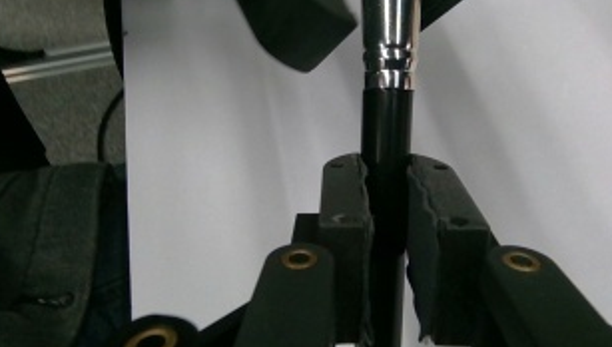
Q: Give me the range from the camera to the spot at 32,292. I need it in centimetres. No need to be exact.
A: 23 centimetres
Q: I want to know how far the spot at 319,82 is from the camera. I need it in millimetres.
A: 208 millimetres
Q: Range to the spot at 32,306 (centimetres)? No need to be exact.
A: 23 centimetres
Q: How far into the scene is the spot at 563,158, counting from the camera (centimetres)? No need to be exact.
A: 18 centimetres
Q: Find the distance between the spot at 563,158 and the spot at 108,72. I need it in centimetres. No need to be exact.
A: 100 centimetres
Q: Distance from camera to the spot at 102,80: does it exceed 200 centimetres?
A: no
